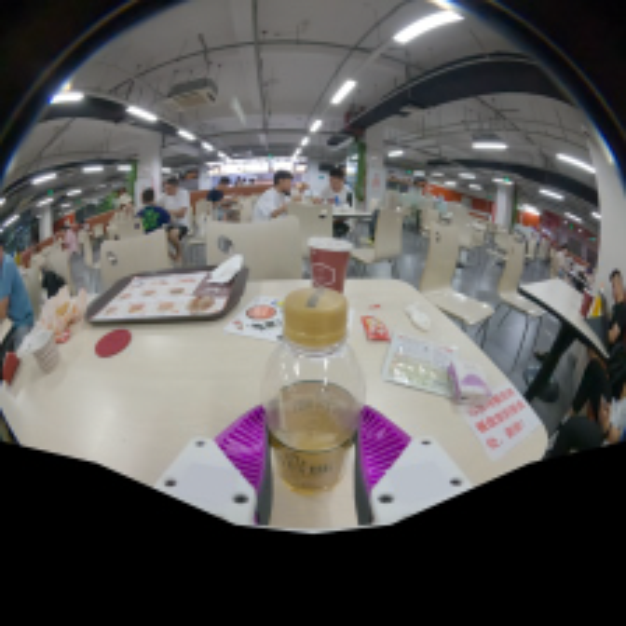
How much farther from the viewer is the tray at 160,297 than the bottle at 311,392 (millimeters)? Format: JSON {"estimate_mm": 398}
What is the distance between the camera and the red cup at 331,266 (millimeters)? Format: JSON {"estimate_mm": 444}
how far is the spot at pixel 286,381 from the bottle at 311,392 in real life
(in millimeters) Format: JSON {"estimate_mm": 12}
